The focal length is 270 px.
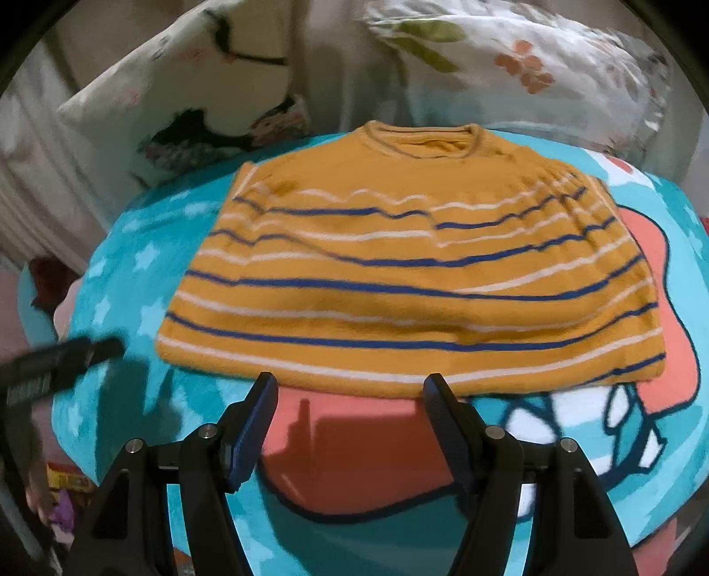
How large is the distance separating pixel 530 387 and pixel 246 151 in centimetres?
43.0

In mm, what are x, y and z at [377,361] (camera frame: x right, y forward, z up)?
(16, 158, -34)

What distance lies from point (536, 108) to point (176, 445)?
0.46 m

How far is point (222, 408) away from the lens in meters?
0.18

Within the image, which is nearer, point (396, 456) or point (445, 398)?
point (445, 398)

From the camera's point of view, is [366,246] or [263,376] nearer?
[263,376]

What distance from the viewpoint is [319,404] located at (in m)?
0.17

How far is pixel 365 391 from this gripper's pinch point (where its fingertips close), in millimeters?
34

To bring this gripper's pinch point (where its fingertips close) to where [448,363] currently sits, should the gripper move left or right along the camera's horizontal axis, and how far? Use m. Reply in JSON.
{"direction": "right", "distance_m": 0.055}

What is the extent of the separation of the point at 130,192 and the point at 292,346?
57.3cm

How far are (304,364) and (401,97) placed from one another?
0.37 metres

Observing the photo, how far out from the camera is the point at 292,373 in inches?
6.49

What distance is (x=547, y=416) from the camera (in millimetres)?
134

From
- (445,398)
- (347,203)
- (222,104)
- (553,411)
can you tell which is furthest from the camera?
(222,104)

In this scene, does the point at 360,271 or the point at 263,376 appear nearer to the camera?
the point at 263,376

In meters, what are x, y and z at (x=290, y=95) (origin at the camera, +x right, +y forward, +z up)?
(-0.080, 0.275, 0.277)

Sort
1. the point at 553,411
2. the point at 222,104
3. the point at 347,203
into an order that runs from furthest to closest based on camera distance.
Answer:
1. the point at 222,104
2. the point at 347,203
3. the point at 553,411

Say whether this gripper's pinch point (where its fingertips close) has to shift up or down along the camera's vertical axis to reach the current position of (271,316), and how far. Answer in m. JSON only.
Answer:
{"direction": "up", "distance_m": 0.029}

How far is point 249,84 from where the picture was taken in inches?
8.92

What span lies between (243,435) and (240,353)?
107 mm

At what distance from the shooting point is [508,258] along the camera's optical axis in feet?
0.51

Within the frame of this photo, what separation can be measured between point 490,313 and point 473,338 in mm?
20

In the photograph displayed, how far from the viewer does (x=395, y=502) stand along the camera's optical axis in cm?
13.1

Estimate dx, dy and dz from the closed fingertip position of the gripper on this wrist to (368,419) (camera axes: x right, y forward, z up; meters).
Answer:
(0.010, 0.030, -0.035)

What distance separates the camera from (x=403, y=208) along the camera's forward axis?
0.615ft

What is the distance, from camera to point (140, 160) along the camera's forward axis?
28.8 cm

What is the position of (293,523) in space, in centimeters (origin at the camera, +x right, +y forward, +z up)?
(-3.7, 13.1, -14.1)
